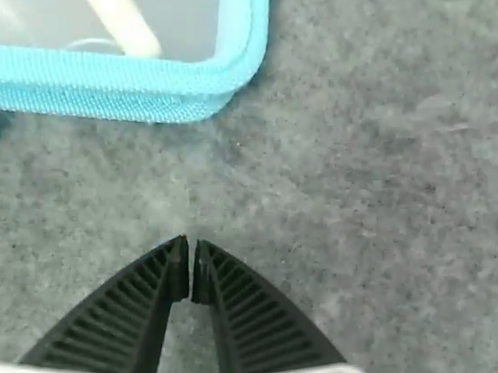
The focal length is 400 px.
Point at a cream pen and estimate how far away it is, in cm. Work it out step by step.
Pixel: (111, 12)
Edge pixels: (101, 22), (132, 1)
Size in pixels = sqrt((132 - 101)^2 + (22 - 1)^2) = 37 px
Actual size ≈ 1.3 cm
Depth = focal length * actual size / size in pixels = 400 * 1.3 / 37 = 14.1 cm
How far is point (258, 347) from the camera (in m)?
0.085
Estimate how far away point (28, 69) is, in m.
0.111
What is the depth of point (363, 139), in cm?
14.5
